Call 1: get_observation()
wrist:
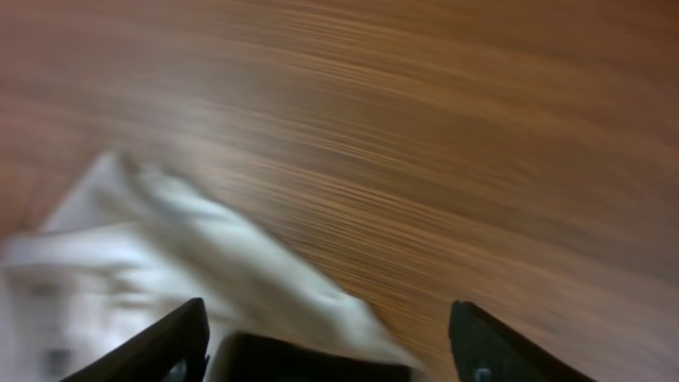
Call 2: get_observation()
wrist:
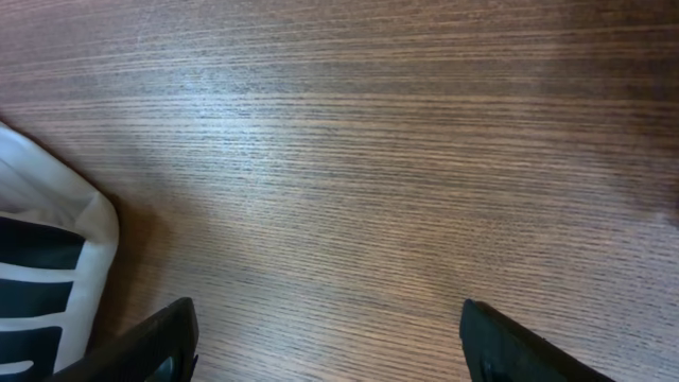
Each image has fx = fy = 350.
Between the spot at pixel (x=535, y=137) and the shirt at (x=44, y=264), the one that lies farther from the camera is the shirt at (x=44, y=264).
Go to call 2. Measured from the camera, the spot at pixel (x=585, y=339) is 5.4 inches away.
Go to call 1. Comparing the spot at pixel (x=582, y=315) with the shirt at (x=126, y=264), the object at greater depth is the shirt at (x=126, y=264).
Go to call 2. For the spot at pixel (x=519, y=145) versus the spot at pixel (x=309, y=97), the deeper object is the spot at pixel (x=309, y=97).
